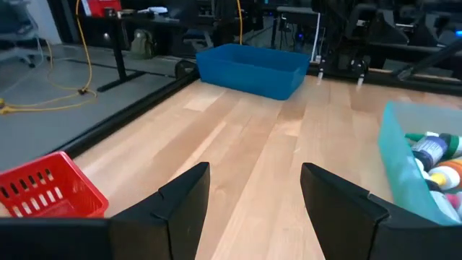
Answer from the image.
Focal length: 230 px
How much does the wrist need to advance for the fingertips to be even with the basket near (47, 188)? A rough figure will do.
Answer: 10 cm.
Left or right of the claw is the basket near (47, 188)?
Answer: Left.
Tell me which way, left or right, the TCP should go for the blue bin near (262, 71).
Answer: Right.
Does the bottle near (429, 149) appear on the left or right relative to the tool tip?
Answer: Right.
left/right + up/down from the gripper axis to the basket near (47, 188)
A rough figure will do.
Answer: 20 cm to the left, then 8 cm down.
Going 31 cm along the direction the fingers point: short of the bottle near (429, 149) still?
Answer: No.
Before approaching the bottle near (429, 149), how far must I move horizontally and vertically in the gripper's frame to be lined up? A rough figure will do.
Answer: 26 cm to the right, then 8 cm down.
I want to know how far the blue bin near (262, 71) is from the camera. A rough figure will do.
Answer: 51 cm.
